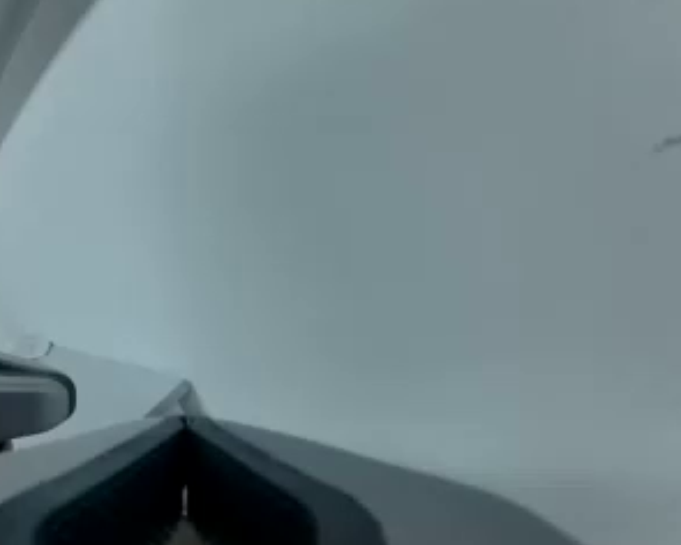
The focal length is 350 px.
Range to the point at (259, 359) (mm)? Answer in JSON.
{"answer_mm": 473}
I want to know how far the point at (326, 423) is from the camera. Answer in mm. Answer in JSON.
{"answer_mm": 476}
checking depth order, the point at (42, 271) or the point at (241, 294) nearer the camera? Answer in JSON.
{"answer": "point at (241, 294)"}
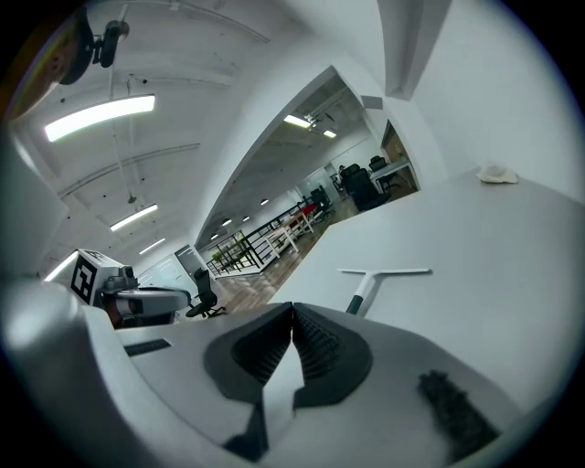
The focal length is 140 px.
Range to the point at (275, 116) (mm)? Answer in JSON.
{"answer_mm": 1480}
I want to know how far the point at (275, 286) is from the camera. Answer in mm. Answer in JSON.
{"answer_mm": 2405}
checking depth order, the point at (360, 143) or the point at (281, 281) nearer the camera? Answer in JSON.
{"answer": "point at (281, 281)"}
